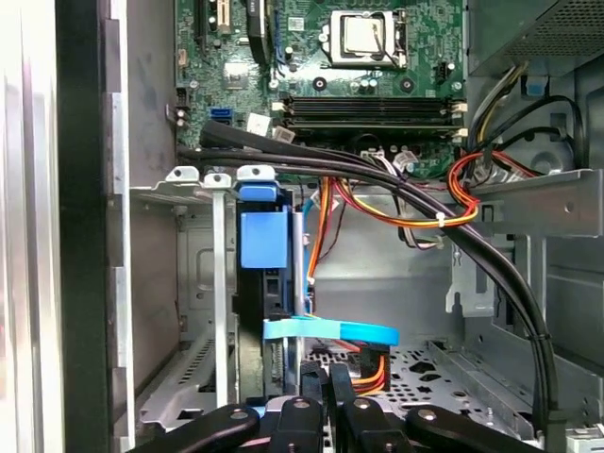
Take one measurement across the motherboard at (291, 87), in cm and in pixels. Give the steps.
Physical size ≈ 24.0 cm
Edges: (176, 87), (463, 87)
Size in pixels = 463 − 176 = 287 px
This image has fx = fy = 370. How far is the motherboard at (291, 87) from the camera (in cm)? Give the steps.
Depth = focal length × physical size / size in pixels = 370 × 24.0 / 287 = 30.9 cm
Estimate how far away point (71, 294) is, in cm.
15.5
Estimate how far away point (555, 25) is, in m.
0.247
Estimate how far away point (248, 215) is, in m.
0.174
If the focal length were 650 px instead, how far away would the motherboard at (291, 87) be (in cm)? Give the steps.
Depth = focal length × physical size / size in pixels = 650 × 24.0 / 287 = 54.4 cm
